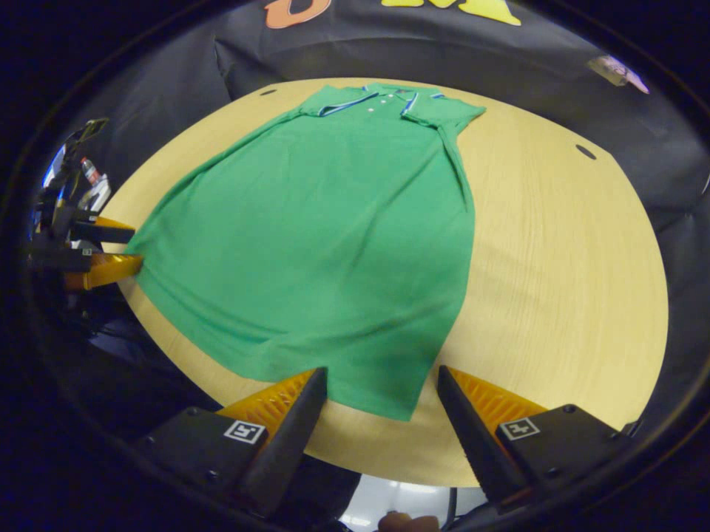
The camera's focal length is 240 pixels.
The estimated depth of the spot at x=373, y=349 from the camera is 14.9 centimetres.
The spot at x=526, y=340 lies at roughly 13.2 centimetres from the camera.
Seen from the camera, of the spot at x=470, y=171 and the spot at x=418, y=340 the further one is the spot at x=470, y=171.
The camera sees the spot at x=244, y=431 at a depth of 6.2 centimetres.
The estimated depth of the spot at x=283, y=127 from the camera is 30.7 centimetres.
